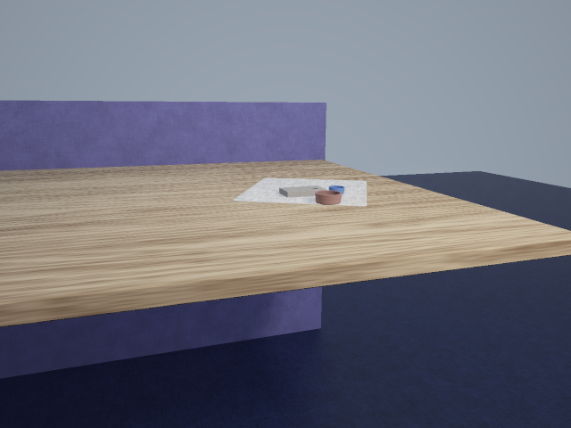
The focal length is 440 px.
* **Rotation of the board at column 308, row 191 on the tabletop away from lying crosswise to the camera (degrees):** 19
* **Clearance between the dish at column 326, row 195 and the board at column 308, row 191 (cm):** 4.5
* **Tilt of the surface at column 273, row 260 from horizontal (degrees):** 0
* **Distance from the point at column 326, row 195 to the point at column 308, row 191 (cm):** 9.7
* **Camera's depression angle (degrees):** 14
